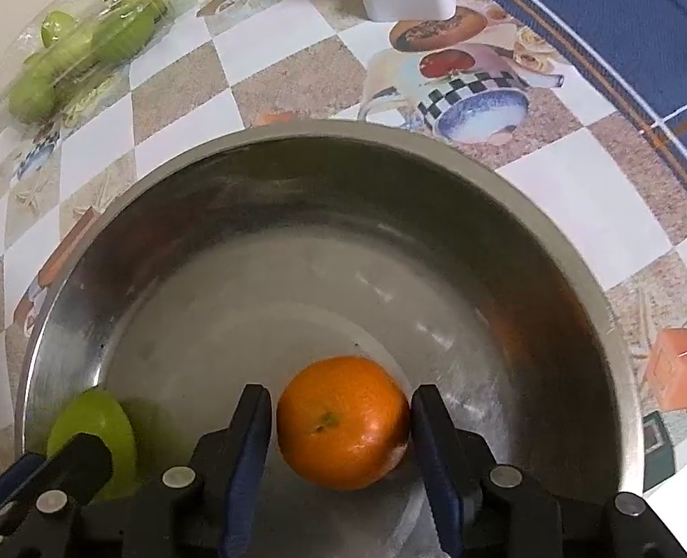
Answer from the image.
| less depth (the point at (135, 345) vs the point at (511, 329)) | The point at (511, 329). |
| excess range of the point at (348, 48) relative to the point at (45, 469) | 10 centimetres. |
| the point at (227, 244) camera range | 17 centimetres. |
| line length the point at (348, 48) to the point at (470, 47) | 6 centimetres. |
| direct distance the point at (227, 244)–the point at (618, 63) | 20 centimetres. |
